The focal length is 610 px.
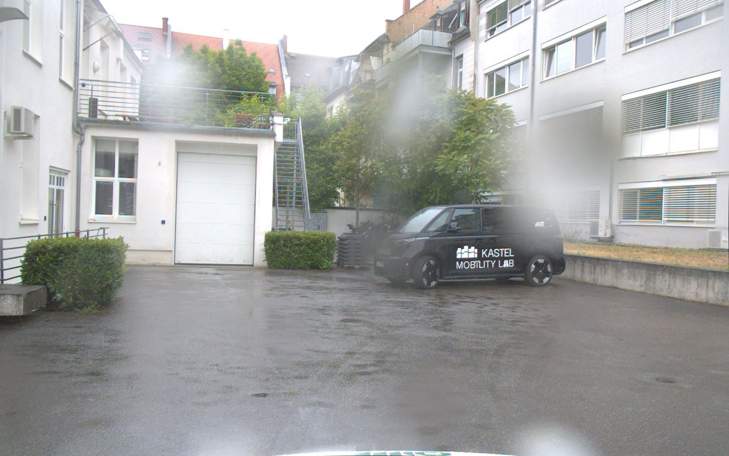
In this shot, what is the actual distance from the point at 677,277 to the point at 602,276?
2320mm

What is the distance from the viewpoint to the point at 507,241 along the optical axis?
14543 millimetres

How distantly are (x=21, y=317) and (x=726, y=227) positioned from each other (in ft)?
59.6

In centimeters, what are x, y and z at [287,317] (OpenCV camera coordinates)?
(-115, 123, 853)

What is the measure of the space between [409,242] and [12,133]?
860 cm

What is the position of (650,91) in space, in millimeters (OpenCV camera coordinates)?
(9702, -4398, 21264)

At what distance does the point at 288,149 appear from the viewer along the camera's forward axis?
26693 mm

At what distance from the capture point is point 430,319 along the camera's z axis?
29.6 ft

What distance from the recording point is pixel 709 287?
12226mm

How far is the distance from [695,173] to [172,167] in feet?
53.0

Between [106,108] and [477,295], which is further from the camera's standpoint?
[106,108]

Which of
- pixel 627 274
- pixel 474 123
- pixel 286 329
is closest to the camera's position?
pixel 286 329

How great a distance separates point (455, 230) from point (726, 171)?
31.6 ft

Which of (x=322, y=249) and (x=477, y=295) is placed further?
(x=322, y=249)

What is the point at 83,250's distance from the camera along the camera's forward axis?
883 centimetres

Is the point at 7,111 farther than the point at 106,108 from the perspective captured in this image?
No

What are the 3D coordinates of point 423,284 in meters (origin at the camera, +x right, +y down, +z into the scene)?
(1.20, 1.29, 13.80)

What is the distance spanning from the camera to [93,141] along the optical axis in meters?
18.2

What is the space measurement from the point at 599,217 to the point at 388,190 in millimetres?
9487

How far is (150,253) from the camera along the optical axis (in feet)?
60.5

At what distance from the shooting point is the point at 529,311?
10391mm

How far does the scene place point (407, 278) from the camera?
13.8 metres

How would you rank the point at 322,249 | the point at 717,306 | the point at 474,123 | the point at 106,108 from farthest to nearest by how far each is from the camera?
the point at 474,123 → the point at 106,108 → the point at 322,249 → the point at 717,306
